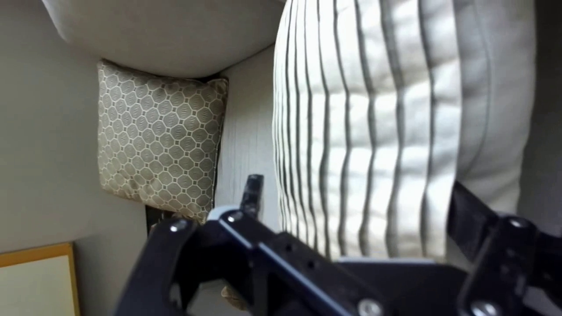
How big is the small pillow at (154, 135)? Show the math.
True span ≈ 40.2 cm
Edge pixels: (146, 204), (162, 77)
Span in the image = √((162 − 146)² + (204 − 77)²) = 128 px
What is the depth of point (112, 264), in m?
1.490
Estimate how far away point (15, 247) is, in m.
1.270
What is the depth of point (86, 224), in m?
1.415
